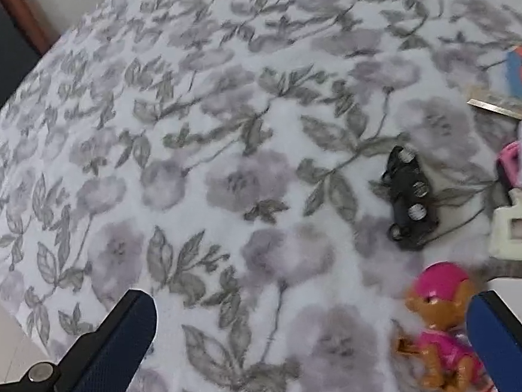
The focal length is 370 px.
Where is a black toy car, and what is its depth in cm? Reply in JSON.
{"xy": [412, 199], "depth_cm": 23.3}
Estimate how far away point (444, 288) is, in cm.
19.6
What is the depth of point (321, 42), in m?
0.376
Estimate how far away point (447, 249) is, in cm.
24.1
